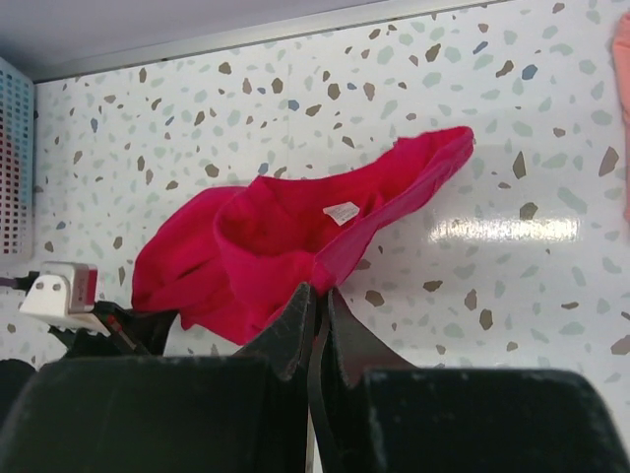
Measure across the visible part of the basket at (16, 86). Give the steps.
Actual size ≈ 27.0 cm
Edges: (17, 70), (17, 261)
Size in the image = 261 - 70 = 191 px
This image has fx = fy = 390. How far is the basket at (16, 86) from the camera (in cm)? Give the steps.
Distance from the camera = focal length × actual size / size in the image = 390 × 27.0 / 191 = 55.1 cm
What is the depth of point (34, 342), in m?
0.574
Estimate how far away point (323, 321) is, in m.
0.108
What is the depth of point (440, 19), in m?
0.399
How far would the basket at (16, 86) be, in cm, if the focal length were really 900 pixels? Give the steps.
Distance from the camera = focal length × actual size / size in the image = 900 × 27.0 / 191 = 127.2 cm
